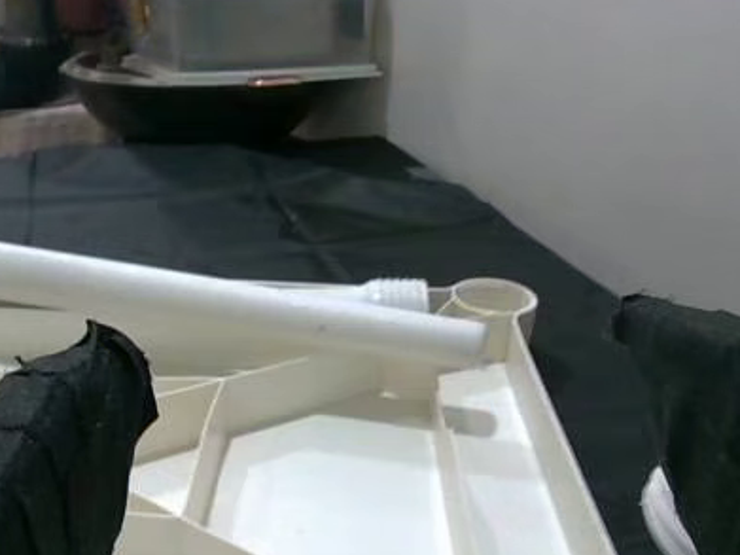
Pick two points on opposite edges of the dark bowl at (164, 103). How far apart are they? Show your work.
True span: about 26.7 cm
Opposite edges: (79, 93), (300, 121)
Apparent span = sqrt((300 - 79)^2 + (121 - 93)^2) = 223 px
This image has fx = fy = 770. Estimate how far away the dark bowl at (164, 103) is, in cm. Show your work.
Depth = focal length * true span / apparent span = 770 * 26.7 / 223 = 92.2 cm
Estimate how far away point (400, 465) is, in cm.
38.8
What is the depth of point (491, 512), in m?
0.34
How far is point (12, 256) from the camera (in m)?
0.46
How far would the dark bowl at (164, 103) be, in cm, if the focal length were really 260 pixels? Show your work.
Depth = focal length * true span / apparent span = 260 * 26.7 / 223 = 31.1 cm
